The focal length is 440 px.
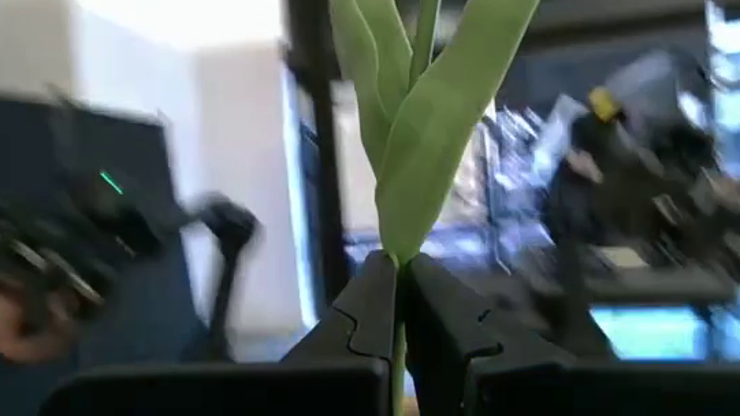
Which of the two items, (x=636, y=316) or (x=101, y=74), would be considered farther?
(x=101, y=74)

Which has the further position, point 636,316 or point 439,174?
point 636,316

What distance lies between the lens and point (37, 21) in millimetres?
2192

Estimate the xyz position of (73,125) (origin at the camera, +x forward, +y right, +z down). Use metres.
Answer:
(2.093, -1.441, -0.402)

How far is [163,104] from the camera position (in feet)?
9.551

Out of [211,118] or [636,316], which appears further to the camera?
[211,118]

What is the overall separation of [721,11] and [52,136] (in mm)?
4619

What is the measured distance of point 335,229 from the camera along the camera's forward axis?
68.6 centimetres

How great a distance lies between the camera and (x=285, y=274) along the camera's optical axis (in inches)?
146.07

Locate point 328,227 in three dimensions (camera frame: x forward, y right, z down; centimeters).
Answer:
(68.6, -6.4, 3.0)

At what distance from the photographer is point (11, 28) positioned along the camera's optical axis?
86.22 inches

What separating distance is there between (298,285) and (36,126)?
87.83 inches

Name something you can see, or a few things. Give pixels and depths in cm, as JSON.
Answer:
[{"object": "green stalk", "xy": [398, 244], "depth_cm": 11.3}]

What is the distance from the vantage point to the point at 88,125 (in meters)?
2.183

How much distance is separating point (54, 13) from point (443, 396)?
287.0cm

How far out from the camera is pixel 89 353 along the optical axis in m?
2.196

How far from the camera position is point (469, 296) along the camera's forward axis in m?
0.080

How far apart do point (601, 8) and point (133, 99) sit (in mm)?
3593
